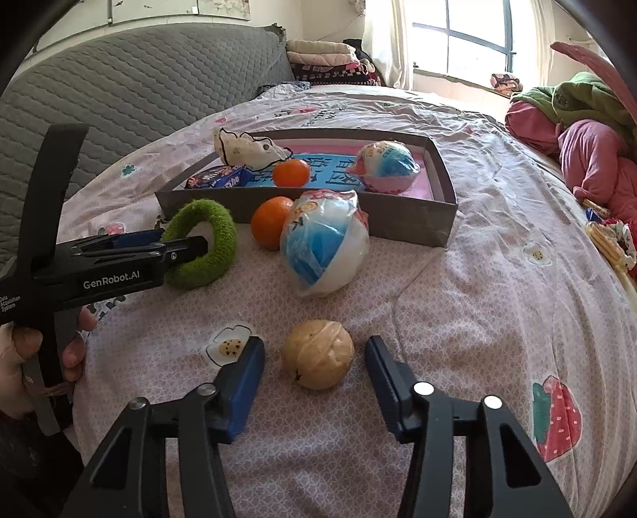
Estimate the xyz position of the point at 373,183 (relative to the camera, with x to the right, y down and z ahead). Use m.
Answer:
(0.050, -0.084, 0.200)

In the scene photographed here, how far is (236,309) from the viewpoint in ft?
0.48

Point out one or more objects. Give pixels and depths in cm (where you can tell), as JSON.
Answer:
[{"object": "grey headboard", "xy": [119, 92]}, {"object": "tan wrapped ball", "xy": [317, 354], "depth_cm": 10.1}]

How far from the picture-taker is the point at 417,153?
0.30 m

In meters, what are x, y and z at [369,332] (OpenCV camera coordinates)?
(0.029, 0.029, 0.127)

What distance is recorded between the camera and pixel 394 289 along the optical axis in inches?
5.62

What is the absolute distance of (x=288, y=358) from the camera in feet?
0.35

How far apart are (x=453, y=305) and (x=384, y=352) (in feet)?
0.21

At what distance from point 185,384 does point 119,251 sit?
87mm

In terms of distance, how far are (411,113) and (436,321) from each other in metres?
0.64

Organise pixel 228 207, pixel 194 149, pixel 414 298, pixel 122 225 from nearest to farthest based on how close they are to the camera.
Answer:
pixel 414 298 < pixel 228 207 < pixel 122 225 < pixel 194 149

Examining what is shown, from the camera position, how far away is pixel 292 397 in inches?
4.29

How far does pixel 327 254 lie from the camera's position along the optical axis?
0.11 metres

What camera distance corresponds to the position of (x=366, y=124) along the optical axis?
17.06 inches

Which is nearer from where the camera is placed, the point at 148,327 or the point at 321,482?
the point at 321,482

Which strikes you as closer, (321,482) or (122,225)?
(321,482)

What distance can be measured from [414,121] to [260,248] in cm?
54.6

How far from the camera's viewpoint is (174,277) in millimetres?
152
